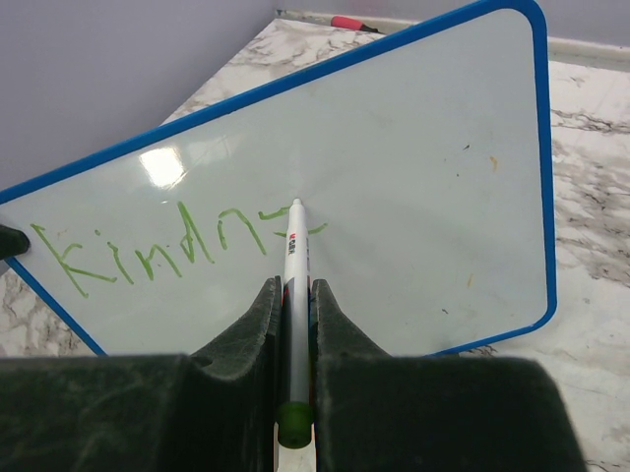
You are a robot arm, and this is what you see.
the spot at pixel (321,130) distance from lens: 7 in
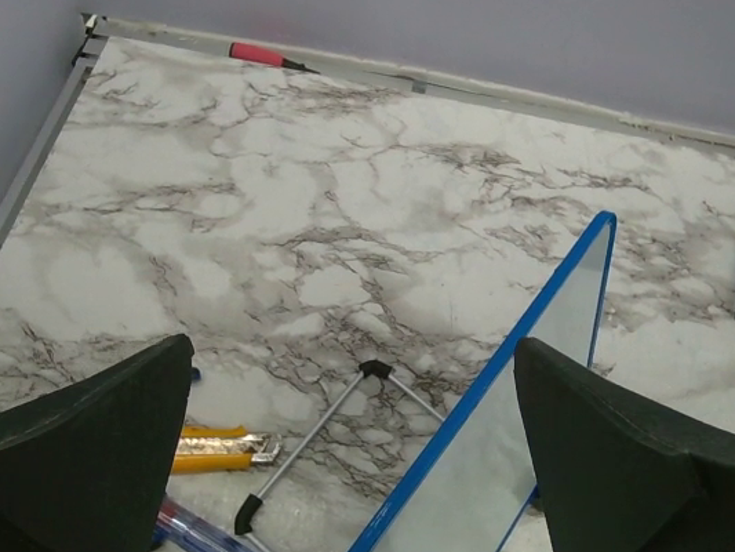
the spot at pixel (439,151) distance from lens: 21 in
